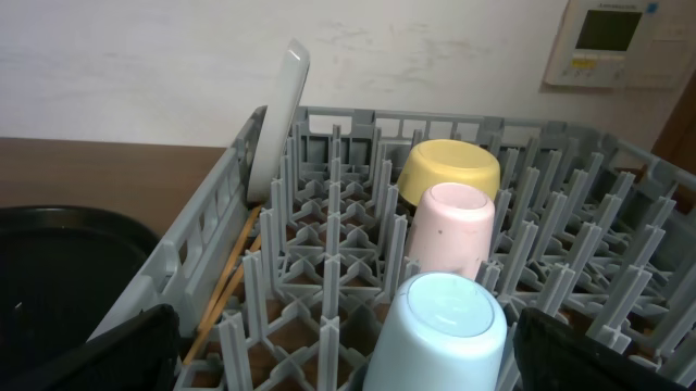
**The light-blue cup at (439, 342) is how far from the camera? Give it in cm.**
about 16.4 centimeters

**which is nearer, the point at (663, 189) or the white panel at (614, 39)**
the point at (663, 189)

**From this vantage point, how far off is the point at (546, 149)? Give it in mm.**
about 514 millimeters

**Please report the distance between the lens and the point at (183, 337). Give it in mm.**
about 247 millimeters

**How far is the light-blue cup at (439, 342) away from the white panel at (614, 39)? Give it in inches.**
about 23.5 inches

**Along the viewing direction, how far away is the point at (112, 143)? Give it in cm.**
about 60.6 centimeters

